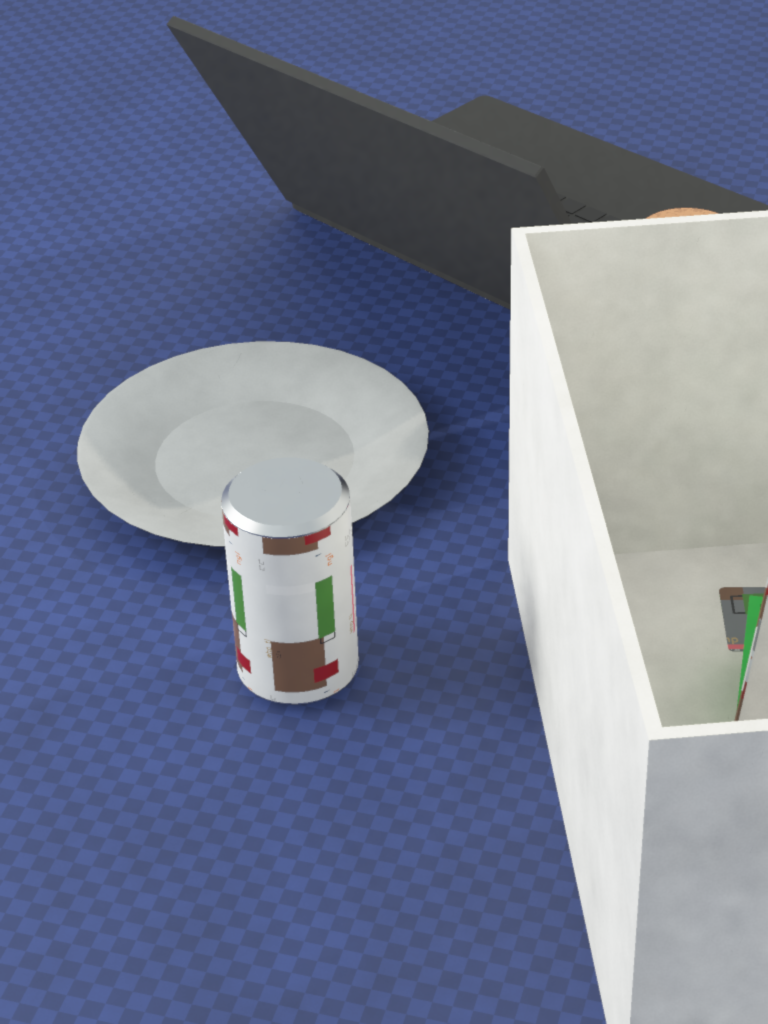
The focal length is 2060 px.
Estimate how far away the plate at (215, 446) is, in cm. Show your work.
Physical size: about 21.5 cm
Edge pixels: (80, 471), (421, 408)
Apparent size = sqrt((421 - 80)^2 + (471 - 408)^2) = 347 px
Depth = focal length * physical size / apparent size = 2060 * 21.5 / 347 = 127.6 cm
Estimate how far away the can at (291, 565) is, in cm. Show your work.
Physical size: about 13.3 cm
Edge pixels: (281, 458), (305, 703)
Apparent size = sqrt((305 - 281)^2 + (703 - 458)^2) = 246 px
Depth = focal length * physical size / apparent size = 2060 * 13.3 / 246 = 111.4 cm
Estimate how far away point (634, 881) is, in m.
0.821
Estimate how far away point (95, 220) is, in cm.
152.7
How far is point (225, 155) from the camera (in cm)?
160.1
